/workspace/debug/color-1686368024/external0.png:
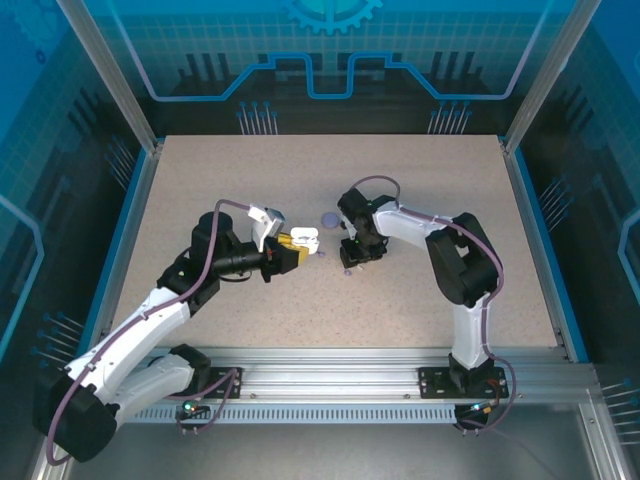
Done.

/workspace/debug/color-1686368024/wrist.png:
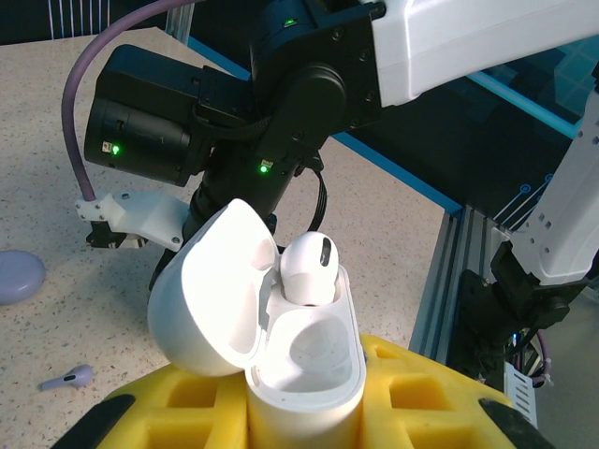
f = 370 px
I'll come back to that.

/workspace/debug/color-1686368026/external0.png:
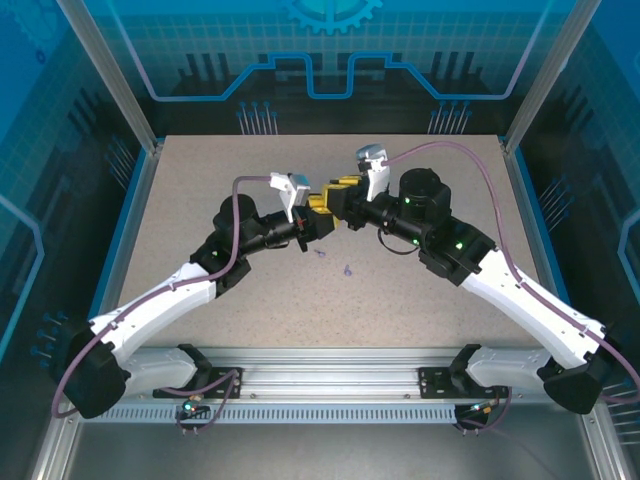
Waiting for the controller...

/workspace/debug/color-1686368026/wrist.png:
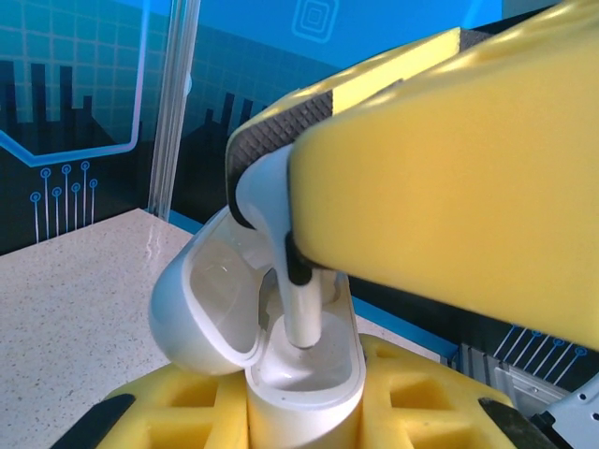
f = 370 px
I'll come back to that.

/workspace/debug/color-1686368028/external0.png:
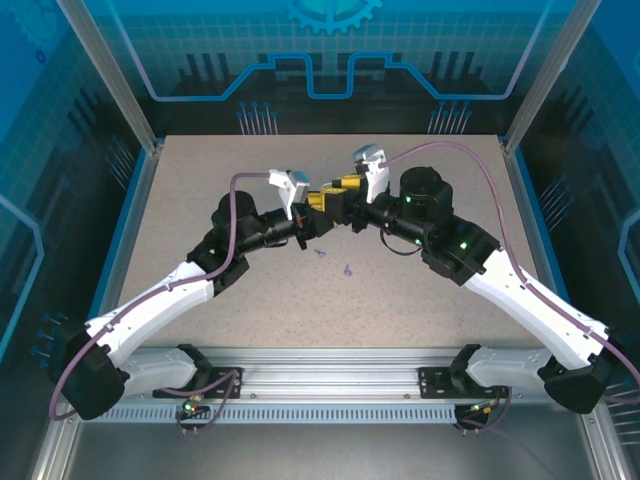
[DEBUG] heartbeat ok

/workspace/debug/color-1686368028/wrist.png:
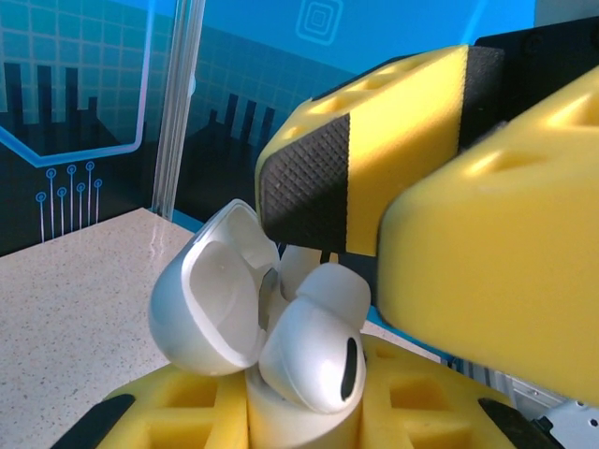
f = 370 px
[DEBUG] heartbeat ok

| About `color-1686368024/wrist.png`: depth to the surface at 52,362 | 11.2 inches. |
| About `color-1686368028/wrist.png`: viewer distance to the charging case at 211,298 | 2.5 inches. |
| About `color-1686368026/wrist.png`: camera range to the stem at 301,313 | 2.1 inches. |
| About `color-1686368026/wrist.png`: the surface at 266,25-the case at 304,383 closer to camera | The case at 304,383. |
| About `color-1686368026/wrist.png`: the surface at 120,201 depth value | 30.6 inches. |
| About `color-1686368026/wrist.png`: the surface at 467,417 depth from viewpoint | 2.2 inches. |
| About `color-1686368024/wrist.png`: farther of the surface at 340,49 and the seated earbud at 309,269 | The surface at 340,49. |
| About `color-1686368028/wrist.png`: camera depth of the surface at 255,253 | 3.5 inches. |
